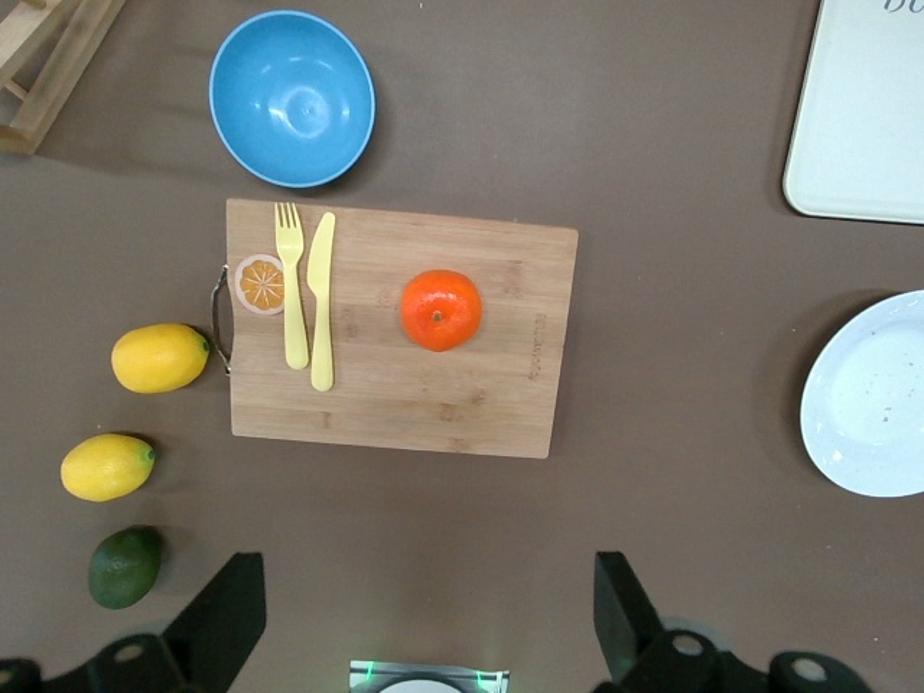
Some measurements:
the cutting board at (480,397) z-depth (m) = 0.570
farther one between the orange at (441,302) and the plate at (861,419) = plate
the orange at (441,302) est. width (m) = 0.070
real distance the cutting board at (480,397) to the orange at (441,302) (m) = 0.129
